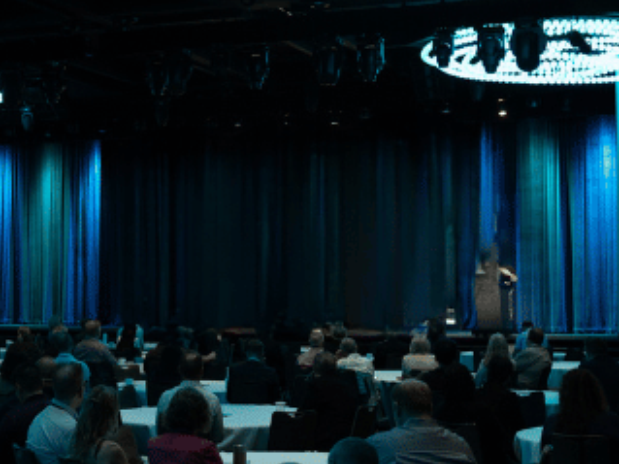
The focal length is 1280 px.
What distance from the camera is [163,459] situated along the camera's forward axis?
530cm

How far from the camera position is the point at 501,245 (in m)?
23.3

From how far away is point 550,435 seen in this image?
7.55m

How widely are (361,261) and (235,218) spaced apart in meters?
2.63

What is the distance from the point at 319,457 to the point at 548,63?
402 inches

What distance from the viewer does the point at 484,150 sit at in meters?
23.5

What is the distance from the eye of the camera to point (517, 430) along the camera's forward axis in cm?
878

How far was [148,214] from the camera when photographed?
84.3 feet

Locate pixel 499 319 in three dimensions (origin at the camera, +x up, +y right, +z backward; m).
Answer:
(-1.54, 3.30, -22.92)

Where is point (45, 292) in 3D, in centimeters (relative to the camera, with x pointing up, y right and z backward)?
(-125, -549, -2618)

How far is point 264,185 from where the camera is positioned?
985 inches

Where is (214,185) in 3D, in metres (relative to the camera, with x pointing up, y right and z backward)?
(0.92, -1.90, -25.30)

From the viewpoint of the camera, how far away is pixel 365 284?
24483mm

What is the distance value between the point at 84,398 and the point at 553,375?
9.33 m

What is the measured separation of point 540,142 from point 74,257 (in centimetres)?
964

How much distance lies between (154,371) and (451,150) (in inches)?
498

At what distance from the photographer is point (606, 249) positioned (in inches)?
877
